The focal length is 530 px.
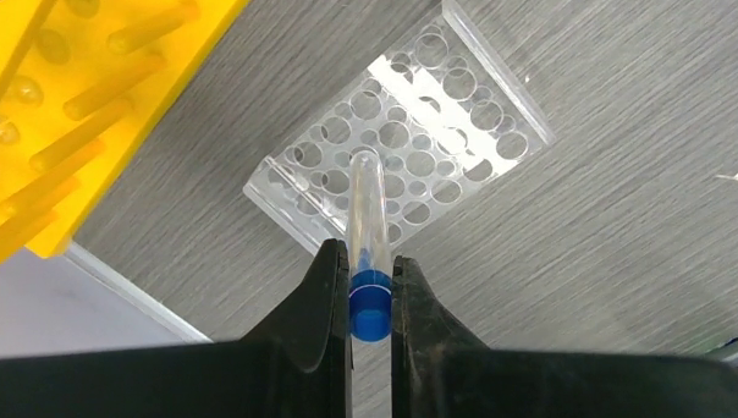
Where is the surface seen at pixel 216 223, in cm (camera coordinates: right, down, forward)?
(-9.1, 0.8, 32.0)

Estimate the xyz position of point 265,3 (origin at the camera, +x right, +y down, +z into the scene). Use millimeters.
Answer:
(-49, -98, 250)

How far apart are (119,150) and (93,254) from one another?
93mm

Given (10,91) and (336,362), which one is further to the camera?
(10,91)

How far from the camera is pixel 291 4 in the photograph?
9.81 inches

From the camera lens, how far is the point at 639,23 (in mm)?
234

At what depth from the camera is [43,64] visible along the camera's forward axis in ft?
0.876

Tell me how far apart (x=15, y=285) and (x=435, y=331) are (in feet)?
1.253

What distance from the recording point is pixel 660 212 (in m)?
0.280

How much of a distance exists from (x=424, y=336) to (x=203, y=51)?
0.710 feet

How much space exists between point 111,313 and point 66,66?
0.655ft

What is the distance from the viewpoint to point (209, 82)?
27.5 cm

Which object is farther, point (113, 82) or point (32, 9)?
point (113, 82)

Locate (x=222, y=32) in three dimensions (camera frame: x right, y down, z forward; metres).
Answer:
(-0.070, -0.086, 0.256)

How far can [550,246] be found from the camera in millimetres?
300

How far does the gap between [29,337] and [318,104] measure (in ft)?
0.848

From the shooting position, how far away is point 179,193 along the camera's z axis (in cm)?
31.3

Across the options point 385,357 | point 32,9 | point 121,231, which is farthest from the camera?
point 385,357

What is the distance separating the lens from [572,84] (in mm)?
252

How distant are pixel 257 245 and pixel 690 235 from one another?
25.0cm

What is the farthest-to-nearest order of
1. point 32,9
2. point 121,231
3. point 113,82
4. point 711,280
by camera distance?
point 121,231 → point 711,280 → point 113,82 → point 32,9

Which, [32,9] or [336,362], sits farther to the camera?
[32,9]

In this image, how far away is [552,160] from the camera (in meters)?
0.273
